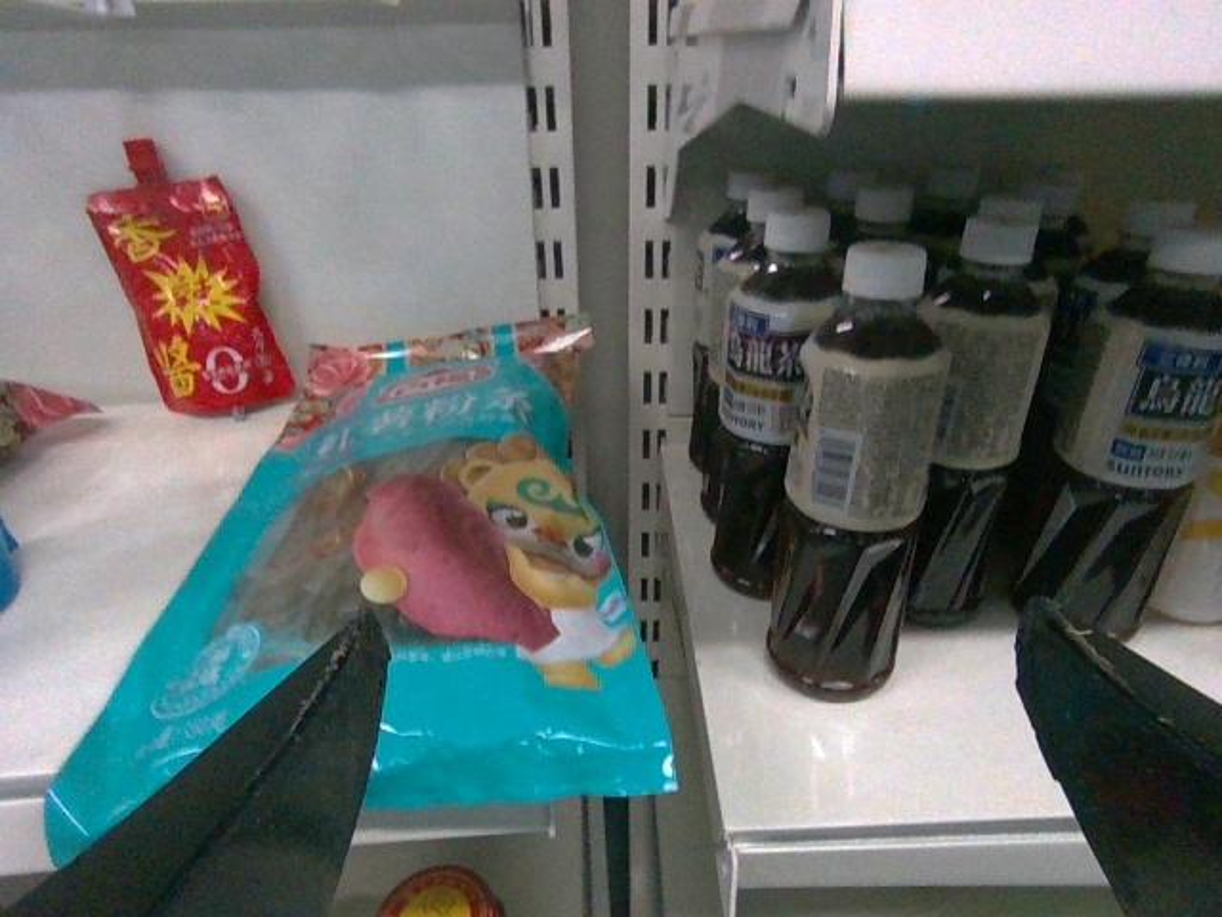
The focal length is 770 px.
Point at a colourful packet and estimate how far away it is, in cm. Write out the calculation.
Location: (172, 237)
Edges: (129, 299), (251, 250)
Apparent size = sqrt((251 - 129)^2 + (299 - 250)^2) = 131 px
Physical size: about 8.7 cm
Depth = focal length * physical size / apparent size = 770 * 8.7 / 131 = 51.1 cm
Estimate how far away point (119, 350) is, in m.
0.539
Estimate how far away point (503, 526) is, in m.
0.332
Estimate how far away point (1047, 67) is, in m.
0.167
